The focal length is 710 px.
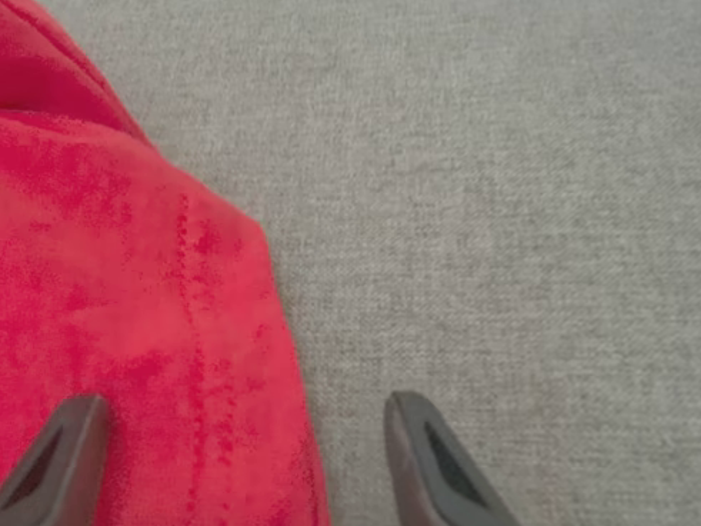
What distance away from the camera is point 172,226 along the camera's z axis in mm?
120

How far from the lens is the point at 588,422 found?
0.114 m

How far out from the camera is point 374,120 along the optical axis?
0.540 ft

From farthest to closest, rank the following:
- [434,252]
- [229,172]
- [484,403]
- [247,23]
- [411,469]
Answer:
[247,23], [229,172], [434,252], [484,403], [411,469]

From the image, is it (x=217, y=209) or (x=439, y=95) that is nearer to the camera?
(x=217, y=209)

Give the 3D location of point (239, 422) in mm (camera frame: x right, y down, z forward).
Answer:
(-16, 24, 101)

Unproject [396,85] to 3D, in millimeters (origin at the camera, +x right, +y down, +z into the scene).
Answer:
(10, -41, 172)

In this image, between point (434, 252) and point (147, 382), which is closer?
point (147, 382)

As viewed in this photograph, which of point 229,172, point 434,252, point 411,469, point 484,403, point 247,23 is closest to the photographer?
point 411,469

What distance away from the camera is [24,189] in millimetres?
113

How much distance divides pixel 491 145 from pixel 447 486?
3.40 inches

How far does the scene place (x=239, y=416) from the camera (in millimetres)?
102

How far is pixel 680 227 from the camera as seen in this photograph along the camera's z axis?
0.448 feet

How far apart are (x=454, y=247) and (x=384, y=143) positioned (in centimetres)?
3.3

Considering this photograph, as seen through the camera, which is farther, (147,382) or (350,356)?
(350,356)

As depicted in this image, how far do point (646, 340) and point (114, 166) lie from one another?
0.095m

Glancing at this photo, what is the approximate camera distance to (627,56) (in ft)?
0.555

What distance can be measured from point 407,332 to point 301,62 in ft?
0.282

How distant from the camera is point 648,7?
0.593 ft

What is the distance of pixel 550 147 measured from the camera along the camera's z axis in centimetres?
15.3

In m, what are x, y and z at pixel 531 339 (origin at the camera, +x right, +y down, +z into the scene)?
(0.031, 0.013, 0.125)

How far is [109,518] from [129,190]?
56 millimetres

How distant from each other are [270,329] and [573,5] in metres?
0.120
